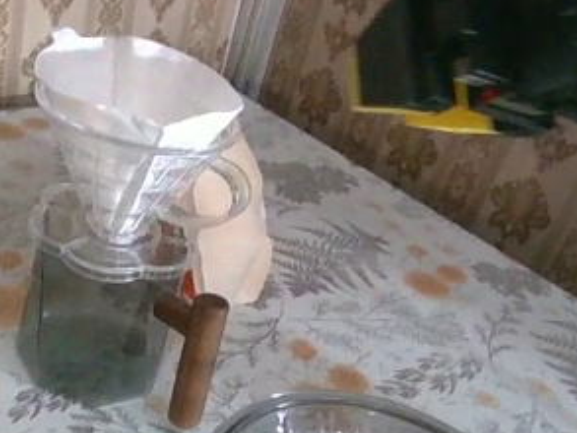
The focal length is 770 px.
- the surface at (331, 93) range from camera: 96 cm
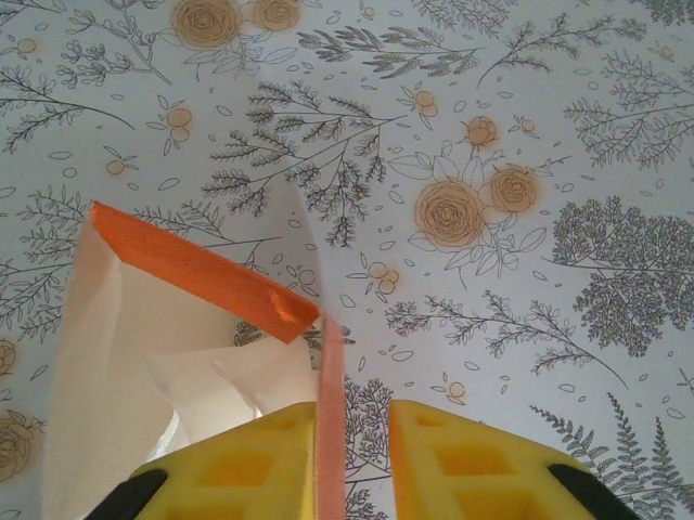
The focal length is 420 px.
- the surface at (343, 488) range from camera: 20 cm
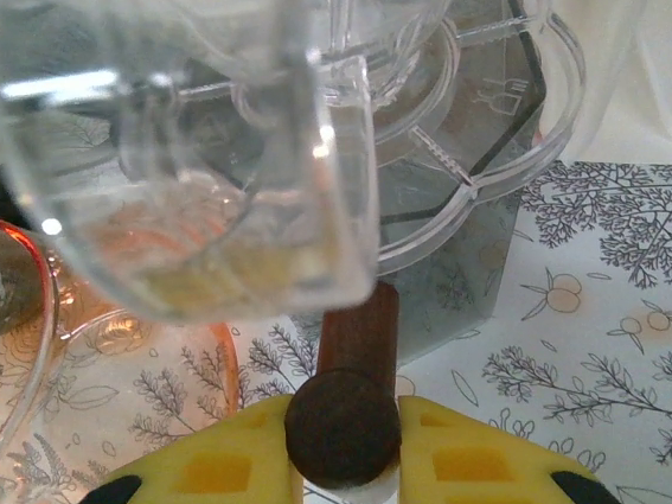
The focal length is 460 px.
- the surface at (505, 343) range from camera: 16 cm
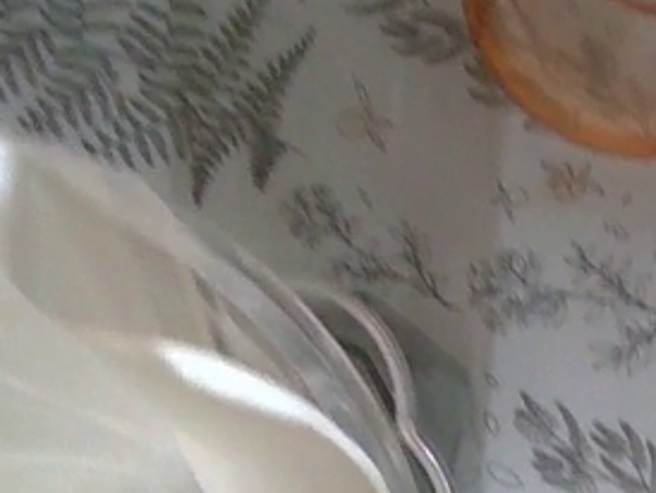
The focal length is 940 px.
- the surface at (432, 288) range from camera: 27 cm
